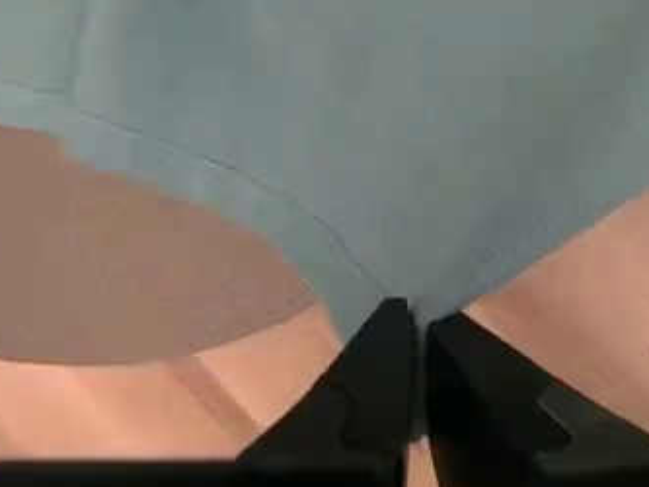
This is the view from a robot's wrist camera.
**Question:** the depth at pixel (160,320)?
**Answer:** ~0.220m.

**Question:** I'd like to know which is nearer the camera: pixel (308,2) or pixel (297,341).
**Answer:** Pixel (308,2).

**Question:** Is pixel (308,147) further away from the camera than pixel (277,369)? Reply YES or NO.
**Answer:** NO.

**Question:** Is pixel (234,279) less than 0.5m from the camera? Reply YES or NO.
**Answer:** YES.

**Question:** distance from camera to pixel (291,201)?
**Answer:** ~0.193m.

